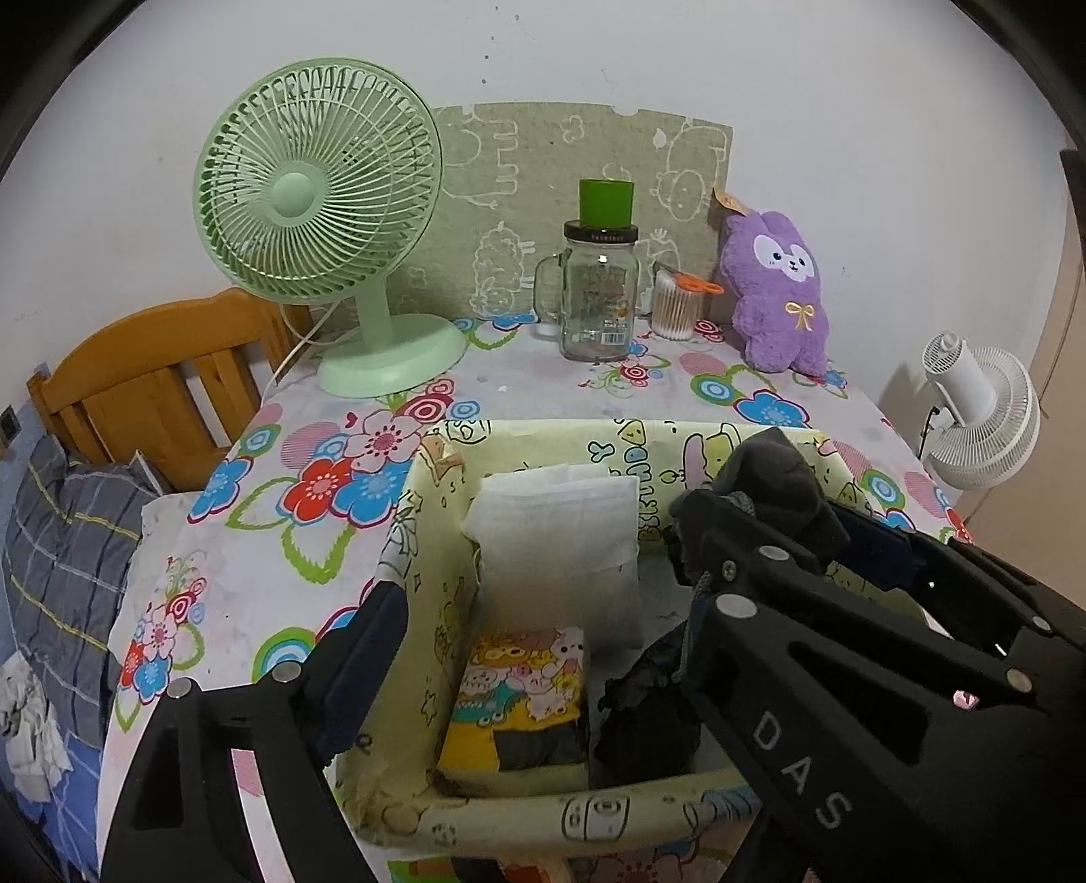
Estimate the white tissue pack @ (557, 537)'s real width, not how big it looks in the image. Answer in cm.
6.6 cm

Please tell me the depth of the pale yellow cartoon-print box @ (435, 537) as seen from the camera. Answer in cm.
16.2 cm

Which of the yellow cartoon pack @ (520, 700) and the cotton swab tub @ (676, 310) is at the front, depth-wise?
the yellow cartoon pack

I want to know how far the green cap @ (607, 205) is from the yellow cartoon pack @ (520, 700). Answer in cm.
38.1 cm

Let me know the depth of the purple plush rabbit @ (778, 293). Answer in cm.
38.6 cm

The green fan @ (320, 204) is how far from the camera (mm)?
219 mm

